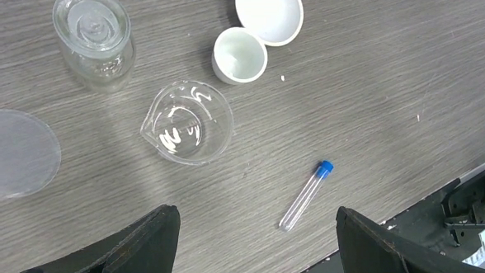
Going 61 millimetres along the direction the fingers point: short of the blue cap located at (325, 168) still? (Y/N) Y
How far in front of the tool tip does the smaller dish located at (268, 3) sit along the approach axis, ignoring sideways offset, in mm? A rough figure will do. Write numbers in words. two hundred thirty millimetres
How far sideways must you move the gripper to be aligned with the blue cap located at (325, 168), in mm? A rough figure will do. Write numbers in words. sixty-six millimetres to the right
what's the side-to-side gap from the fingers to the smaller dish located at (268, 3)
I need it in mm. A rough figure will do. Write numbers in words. nine millimetres to the right
